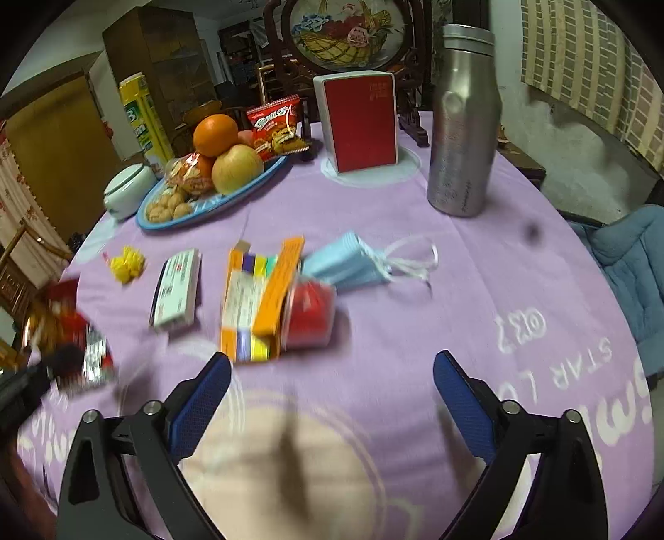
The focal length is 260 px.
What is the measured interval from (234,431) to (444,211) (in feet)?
0.959

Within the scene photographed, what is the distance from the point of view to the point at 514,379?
0.472 ft

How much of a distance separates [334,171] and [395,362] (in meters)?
0.289

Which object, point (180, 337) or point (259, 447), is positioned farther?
point (180, 337)

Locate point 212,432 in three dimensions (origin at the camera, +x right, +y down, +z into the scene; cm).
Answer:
(-9.0, 11.1, 15.2)

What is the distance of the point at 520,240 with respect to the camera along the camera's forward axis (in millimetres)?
222

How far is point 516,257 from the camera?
0.689 ft

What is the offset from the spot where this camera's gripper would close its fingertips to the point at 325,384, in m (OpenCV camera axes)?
(-0.006, 0.033, 0.040)

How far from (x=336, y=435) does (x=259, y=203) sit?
29.2 cm

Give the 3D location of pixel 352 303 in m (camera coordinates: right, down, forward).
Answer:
(0.015, 0.016, 0.208)

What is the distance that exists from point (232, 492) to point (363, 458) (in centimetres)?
9.6

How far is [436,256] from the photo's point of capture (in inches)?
8.89

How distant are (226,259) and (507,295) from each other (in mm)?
284

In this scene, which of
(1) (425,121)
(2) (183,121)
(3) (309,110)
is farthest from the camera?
(2) (183,121)

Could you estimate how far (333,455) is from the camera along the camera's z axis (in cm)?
13.7

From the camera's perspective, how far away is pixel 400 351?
17.6cm

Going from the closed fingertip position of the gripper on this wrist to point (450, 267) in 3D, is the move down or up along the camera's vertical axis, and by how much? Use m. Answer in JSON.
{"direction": "up", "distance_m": 0.051}

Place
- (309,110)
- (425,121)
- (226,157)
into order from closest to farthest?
(226,157) < (309,110) < (425,121)

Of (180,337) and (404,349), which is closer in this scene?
(404,349)

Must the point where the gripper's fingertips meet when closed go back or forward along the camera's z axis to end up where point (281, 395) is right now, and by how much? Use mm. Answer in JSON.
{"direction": "forward", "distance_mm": 38}

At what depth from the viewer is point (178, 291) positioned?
0.206m

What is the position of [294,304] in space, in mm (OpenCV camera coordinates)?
(-24, 13, 154)

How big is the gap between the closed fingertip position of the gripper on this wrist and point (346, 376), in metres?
0.051

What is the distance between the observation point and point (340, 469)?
0.131 meters

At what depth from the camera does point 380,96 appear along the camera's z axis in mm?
260

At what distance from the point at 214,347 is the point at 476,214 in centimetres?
30.2
